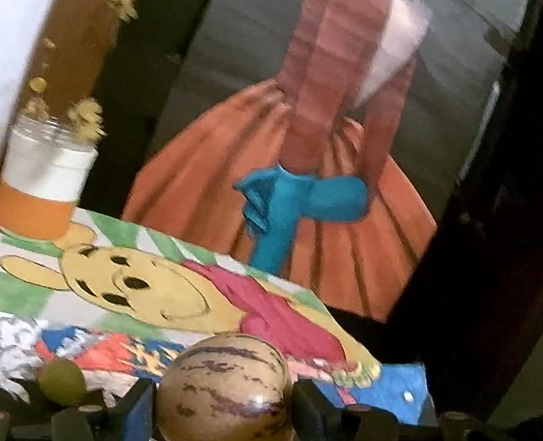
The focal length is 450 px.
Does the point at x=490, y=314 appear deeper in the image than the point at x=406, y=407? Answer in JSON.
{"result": true}

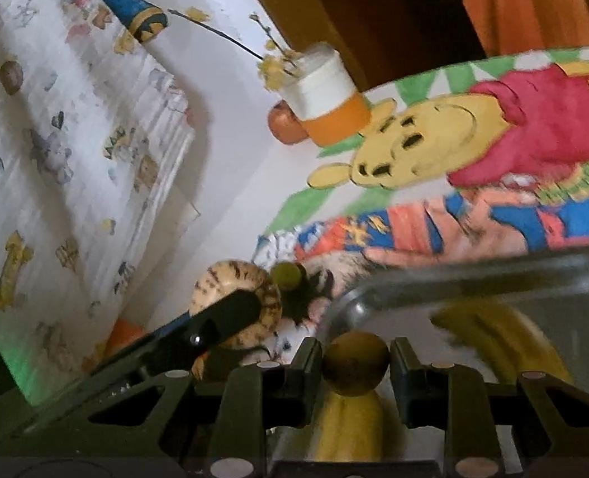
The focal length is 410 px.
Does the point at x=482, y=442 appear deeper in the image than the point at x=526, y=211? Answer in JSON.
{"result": false}

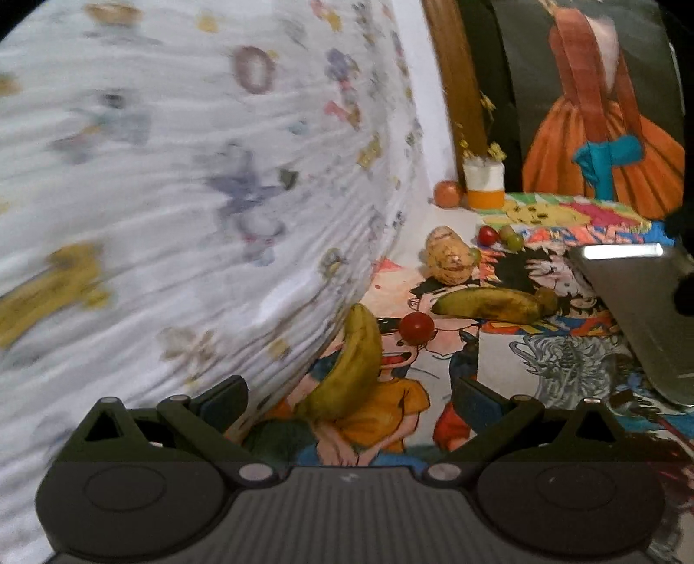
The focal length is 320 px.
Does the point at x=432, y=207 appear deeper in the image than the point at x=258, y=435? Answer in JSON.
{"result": true}

